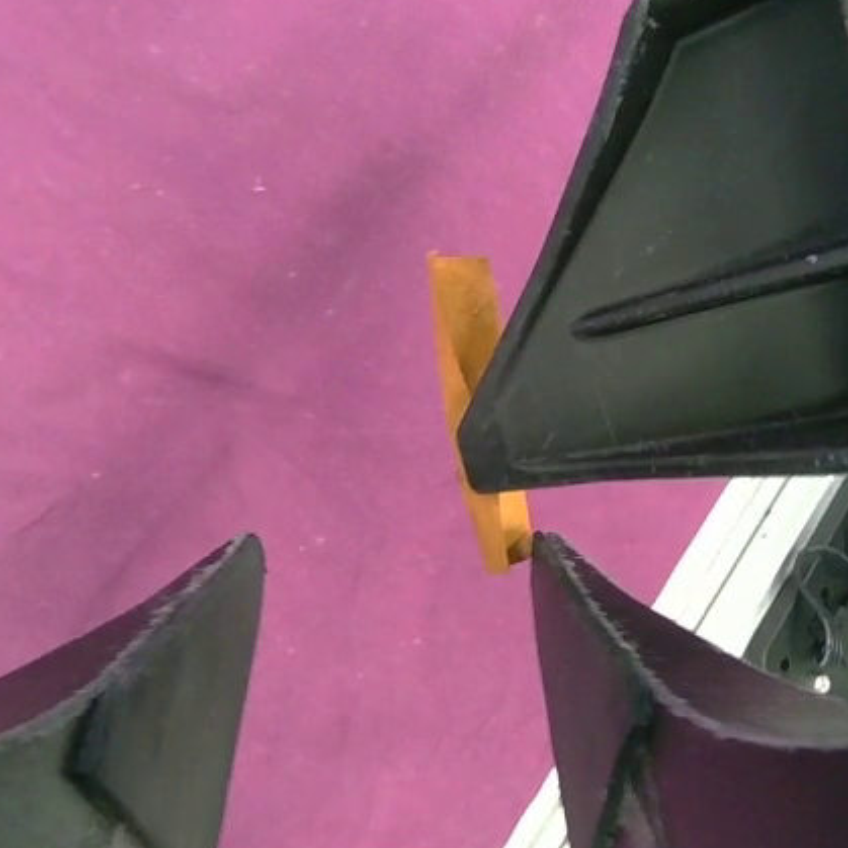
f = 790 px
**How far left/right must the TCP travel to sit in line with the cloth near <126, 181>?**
Left: 8.9 cm

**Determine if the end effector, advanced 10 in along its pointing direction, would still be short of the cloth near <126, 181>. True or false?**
False

